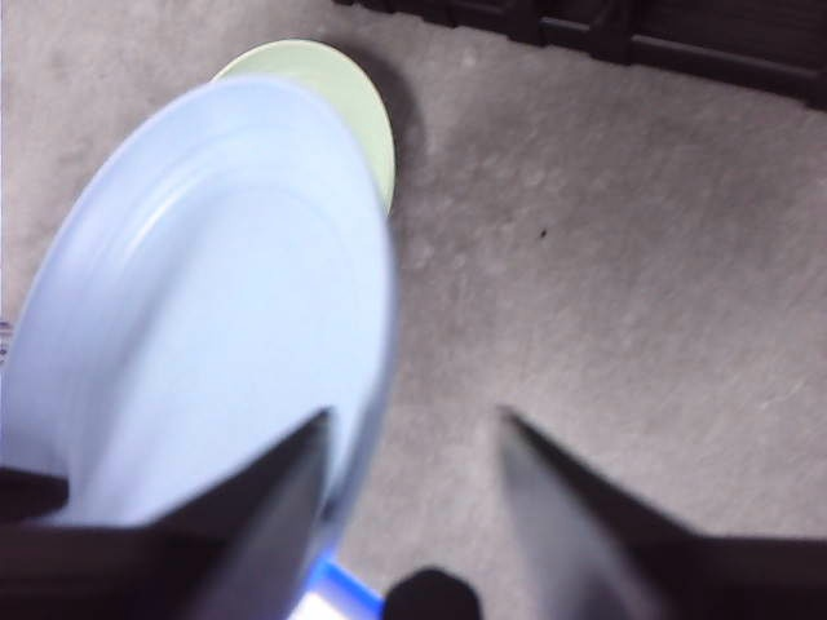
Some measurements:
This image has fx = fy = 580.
tool tip to the blue plate at pixel <194, 296>, in tool frame
Use mm. Answer: Left: 81 mm / up: 2 mm / forward: 88 mm
In the wrist camera image, what side-to-side and up-down translation aligns the tool tip with the rack at pixel <619, 34>, in mm? Answer: Right: 104 mm / up: 95 mm
Along the tool's pointing axis, how far past the tip is the rack at pixel <619, 34>, in mm? Answer: 240 mm
